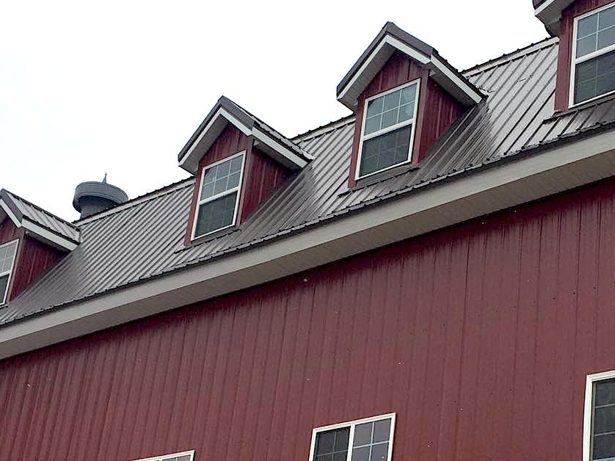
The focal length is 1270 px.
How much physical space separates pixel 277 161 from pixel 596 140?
7.74 m

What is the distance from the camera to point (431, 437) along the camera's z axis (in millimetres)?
15323

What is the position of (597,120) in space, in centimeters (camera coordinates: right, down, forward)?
(349, -132, 1529)

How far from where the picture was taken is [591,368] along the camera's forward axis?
14.0m

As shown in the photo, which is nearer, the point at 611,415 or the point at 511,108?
the point at 611,415

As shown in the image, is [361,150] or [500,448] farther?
[361,150]

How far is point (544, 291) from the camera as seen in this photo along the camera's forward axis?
589 inches

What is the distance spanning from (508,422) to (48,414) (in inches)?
390

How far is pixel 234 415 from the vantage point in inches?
722

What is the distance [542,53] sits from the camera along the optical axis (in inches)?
748

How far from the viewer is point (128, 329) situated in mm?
21071

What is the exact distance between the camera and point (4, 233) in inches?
1017

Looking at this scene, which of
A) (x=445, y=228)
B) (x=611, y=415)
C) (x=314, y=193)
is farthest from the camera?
(x=314, y=193)

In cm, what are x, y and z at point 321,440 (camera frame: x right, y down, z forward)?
(19, 279, 1681)

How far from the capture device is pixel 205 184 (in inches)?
850

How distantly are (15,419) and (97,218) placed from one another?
5.57m

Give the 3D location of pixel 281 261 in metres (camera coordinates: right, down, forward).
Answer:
(-0.37, 0.45, 18.35)

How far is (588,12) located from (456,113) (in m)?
2.73

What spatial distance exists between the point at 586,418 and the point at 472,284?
2.81 m

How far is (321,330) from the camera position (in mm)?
17723

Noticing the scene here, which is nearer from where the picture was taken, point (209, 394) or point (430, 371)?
point (430, 371)

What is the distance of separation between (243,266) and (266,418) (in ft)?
7.63

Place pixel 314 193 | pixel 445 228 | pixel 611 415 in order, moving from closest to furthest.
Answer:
pixel 611 415 < pixel 445 228 < pixel 314 193
